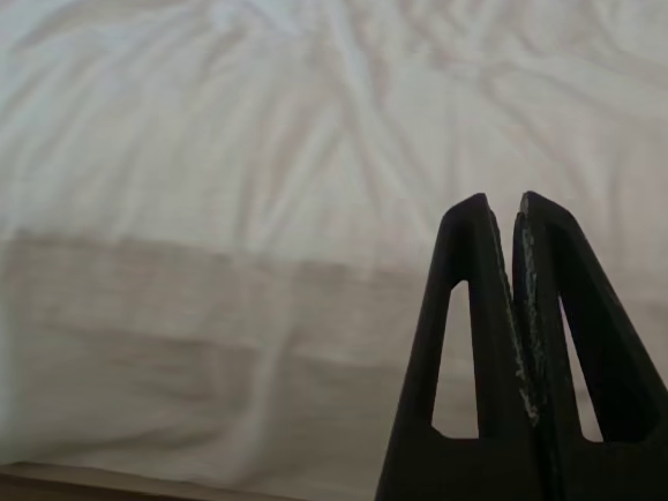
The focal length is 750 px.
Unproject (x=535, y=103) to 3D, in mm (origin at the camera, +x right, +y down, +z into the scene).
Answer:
(118, -87, 432)

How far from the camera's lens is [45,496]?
932 mm

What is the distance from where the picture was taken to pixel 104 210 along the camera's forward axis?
0.430 metres

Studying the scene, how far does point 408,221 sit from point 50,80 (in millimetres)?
236

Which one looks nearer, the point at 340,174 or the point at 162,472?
the point at 340,174

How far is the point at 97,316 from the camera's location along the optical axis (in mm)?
455

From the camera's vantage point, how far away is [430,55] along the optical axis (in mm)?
475

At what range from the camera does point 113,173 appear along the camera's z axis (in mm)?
435

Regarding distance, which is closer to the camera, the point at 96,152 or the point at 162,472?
the point at 96,152

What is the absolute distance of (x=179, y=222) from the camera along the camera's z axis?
421 millimetres

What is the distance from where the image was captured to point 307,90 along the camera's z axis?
1.496ft

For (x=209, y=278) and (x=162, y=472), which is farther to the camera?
(x=162, y=472)

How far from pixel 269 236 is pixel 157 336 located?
0.099 metres

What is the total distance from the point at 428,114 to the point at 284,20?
14.0 centimetres

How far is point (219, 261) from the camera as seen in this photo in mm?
416

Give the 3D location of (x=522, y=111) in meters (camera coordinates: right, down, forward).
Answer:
(0.109, -0.081, 0.428)

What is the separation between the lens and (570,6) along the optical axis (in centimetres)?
50.9

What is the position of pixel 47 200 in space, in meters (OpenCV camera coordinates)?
(-0.153, -0.027, 0.437)

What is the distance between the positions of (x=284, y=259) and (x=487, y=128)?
0.443 ft

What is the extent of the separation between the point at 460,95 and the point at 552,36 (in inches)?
3.68

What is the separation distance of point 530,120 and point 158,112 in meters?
0.213
